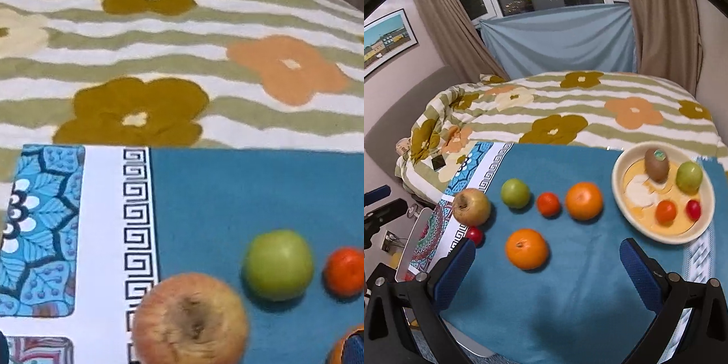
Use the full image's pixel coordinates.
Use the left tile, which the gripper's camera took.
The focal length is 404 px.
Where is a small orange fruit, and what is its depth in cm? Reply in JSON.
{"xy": [348, 268], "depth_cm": 28.7}
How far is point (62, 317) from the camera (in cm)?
27.7
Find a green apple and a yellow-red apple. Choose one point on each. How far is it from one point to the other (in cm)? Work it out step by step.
Green apple: at (276, 265), depth ~ 27.0 cm
Yellow-red apple: at (190, 328), depth ~ 22.2 cm
Offset across the image ~ 6.8 cm
Depth offset = 27.0 - 22.2 = 4.8 cm
Straight-line distance = sqrt(offset across the image**2 + depth offset**2) = sqrt(6.8**2 + 4.8**2) = 8.3 cm
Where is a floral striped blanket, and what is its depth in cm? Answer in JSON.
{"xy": [76, 78], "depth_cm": 77.6}
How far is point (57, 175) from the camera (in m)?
0.360
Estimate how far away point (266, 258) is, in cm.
27.3
